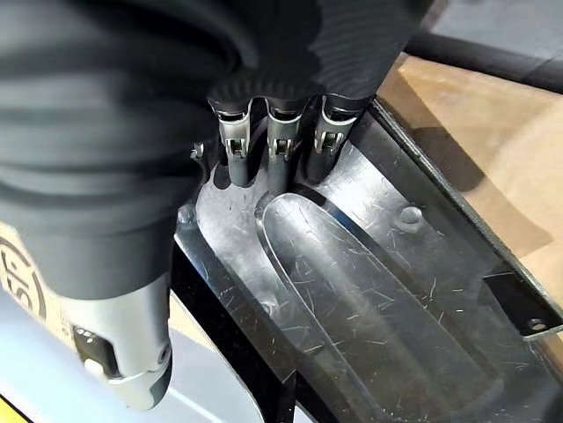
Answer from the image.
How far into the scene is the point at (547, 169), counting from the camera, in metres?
0.119 m
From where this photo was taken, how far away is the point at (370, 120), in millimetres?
138 mm
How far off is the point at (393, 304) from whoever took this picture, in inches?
5.9 in
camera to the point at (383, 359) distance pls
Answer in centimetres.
15.8 cm
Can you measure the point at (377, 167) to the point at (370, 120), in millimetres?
23 mm
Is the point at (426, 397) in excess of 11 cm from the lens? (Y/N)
Y
